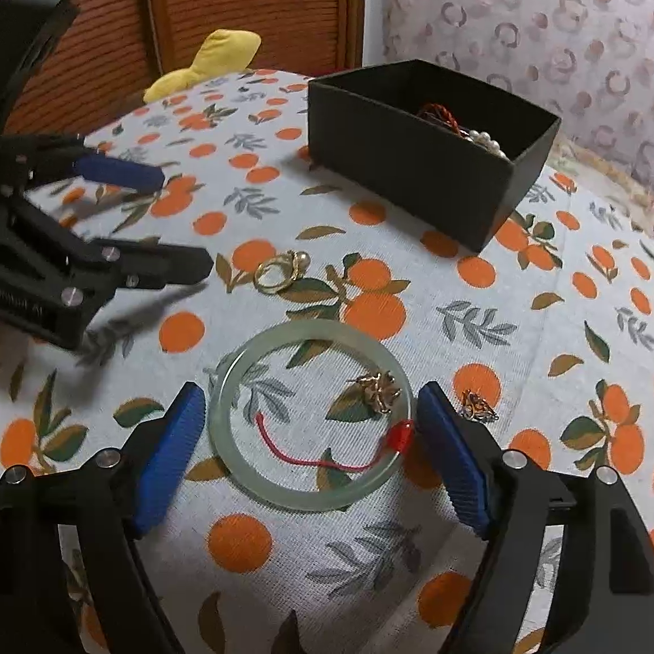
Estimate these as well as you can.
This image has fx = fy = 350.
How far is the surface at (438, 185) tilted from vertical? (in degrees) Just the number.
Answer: 2
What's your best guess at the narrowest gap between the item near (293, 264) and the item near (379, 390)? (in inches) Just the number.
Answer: 2.1
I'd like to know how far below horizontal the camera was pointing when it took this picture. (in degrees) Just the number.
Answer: 57
